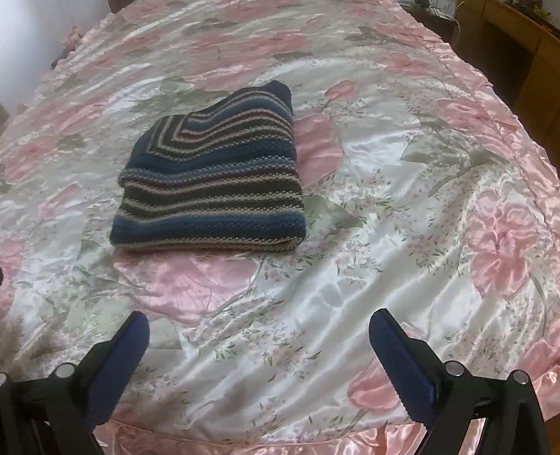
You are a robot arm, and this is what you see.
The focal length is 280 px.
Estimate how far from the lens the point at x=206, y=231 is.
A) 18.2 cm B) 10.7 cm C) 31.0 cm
C
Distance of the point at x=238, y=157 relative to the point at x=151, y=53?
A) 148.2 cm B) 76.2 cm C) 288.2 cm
B
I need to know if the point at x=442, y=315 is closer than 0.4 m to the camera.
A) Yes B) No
A
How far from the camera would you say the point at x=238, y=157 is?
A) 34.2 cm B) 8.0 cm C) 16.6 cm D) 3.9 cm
A
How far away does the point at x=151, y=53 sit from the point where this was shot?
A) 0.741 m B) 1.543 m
A
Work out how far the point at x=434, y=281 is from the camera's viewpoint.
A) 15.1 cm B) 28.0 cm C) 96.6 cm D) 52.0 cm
B
